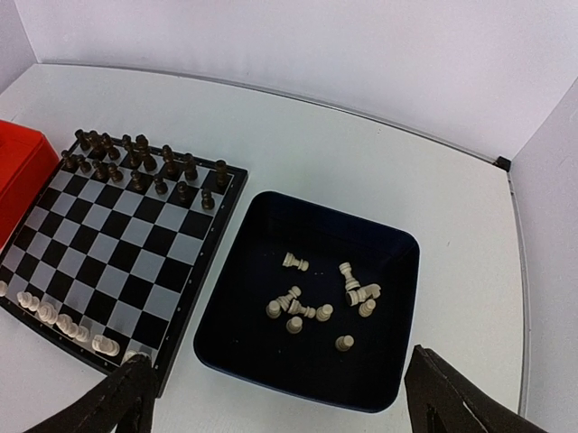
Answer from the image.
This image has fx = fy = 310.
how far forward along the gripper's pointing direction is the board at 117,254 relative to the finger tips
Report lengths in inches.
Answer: 8.0 in.
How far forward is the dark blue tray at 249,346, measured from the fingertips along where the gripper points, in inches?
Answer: Approx. 5.6 in.
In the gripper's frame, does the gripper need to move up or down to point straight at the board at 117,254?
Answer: To aim directly at the board at 117,254, the end effector must shift, in its own frame, down.
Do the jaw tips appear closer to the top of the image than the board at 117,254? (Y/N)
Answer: N.
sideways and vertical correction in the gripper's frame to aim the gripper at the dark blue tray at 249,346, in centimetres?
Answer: Go 3.0 cm to the left and 15.8 cm down.
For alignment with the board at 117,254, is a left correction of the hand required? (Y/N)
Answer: Y.
